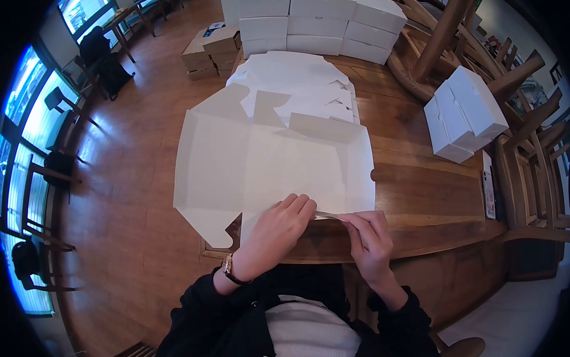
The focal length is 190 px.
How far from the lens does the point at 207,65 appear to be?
1.32m

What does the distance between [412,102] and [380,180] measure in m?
0.31

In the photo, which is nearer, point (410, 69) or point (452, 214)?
point (452, 214)

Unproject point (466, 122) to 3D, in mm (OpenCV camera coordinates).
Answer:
(411, -134, 276)

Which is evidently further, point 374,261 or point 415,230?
point 415,230

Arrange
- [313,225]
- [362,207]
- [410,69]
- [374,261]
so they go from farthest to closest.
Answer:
[410,69], [313,225], [362,207], [374,261]

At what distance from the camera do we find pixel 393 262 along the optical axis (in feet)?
1.80

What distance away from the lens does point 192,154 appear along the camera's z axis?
0.29m

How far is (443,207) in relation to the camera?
35.5 cm

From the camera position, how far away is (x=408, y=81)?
0.42m

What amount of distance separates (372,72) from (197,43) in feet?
4.73

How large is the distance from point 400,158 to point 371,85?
23.5 cm

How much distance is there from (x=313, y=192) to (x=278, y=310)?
0.796ft

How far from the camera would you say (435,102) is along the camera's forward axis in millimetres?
385

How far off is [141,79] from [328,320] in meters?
2.66

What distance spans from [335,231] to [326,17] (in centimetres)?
52.7

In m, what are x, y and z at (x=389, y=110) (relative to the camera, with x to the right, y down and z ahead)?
(0.281, -0.185, 0.441)

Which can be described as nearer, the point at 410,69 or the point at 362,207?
the point at 362,207

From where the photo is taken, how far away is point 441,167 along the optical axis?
389mm

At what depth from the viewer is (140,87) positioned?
152.3cm

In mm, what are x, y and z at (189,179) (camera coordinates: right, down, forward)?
(-154, 0, 285)

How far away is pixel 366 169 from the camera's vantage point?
0.30 metres

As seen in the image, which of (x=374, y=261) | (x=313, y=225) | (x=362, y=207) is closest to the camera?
(x=374, y=261)
